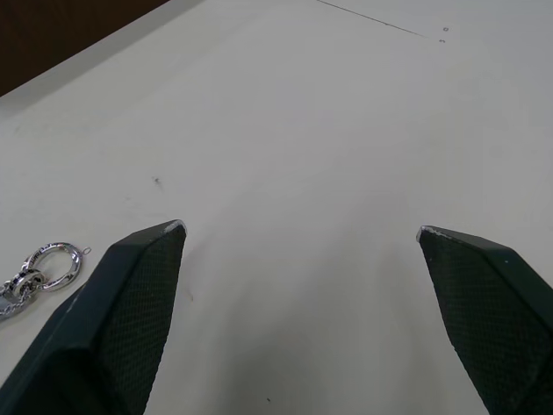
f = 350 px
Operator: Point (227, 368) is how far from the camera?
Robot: 10.5 cm
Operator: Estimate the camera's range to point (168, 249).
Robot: 8.7 cm
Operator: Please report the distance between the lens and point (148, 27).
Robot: 21.7 cm
